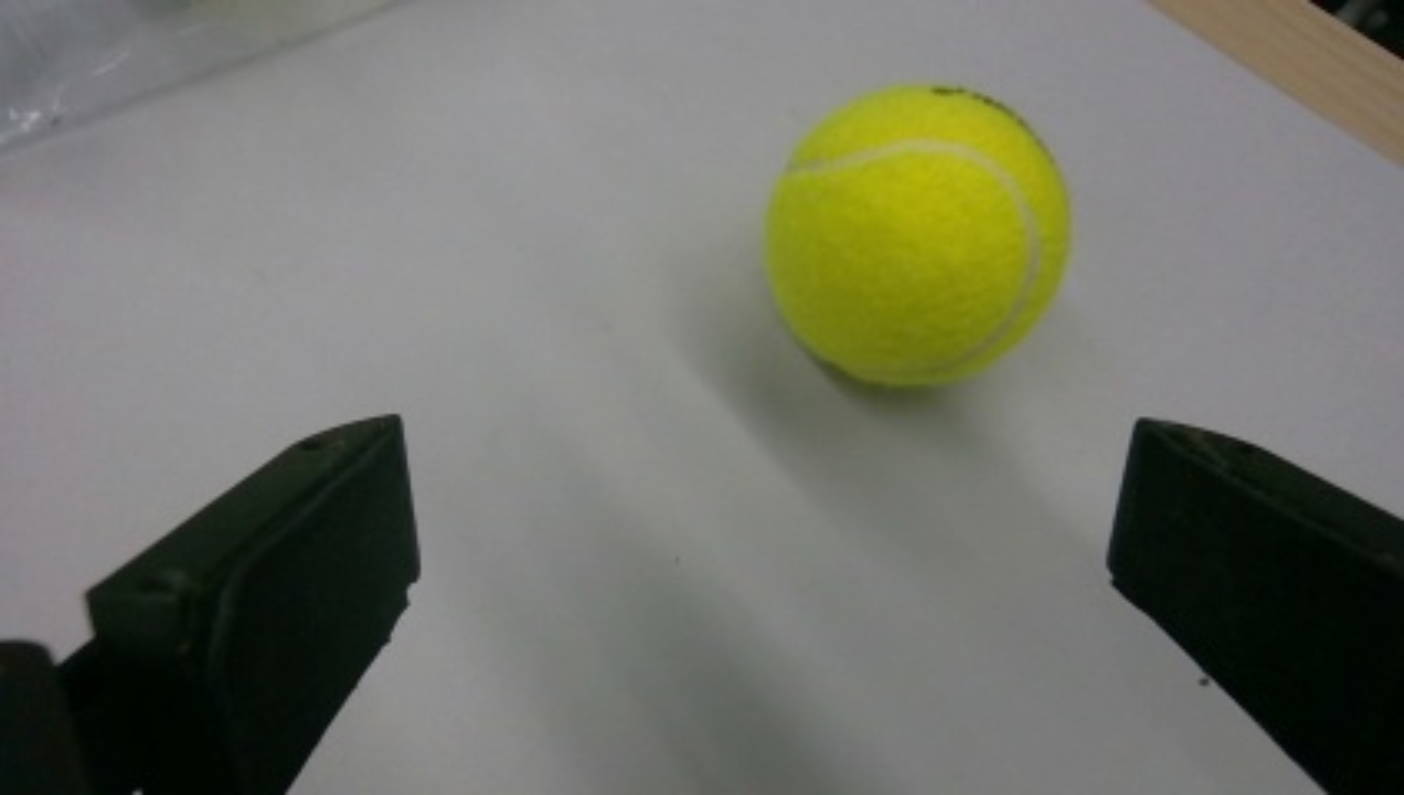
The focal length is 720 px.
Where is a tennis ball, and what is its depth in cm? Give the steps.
Pixel: (918, 223)
Edge pixels: (766, 235), (1067, 235)
Apparent size = 1067 - 766 = 301 px
True size ≈ 6.1 cm
Distance = focal length · true size / apparent size = 720 · 6.1 / 301 = 14.6 cm
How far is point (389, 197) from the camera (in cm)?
20.0
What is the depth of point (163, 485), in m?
0.162
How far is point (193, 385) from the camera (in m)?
0.173
